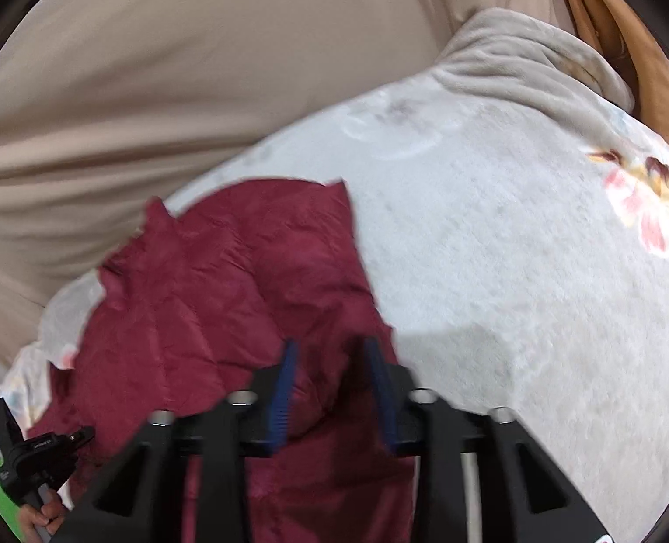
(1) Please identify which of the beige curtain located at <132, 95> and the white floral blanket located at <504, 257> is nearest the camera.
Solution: the white floral blanket
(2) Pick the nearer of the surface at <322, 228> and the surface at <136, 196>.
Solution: the surface at <322, 228>
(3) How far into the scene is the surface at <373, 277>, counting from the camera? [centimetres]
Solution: ~15.8 centimeters
